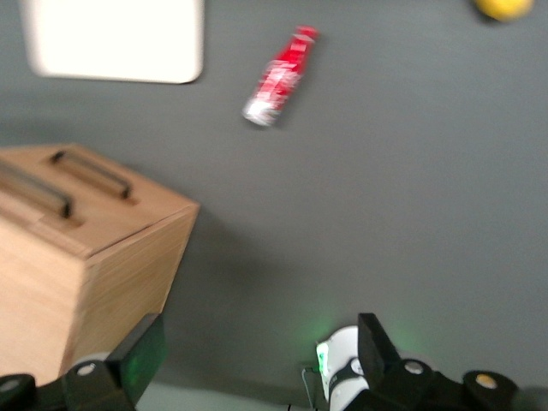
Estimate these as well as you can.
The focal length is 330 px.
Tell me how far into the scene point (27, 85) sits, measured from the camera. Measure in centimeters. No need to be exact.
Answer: 74 cm
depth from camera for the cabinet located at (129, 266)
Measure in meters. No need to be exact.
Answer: 0.54 m
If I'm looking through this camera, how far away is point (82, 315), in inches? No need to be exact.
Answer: 18 in
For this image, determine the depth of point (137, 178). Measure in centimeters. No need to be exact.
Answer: 74 cm
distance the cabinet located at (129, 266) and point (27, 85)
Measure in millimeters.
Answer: 536 mm
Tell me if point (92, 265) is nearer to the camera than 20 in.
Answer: yes
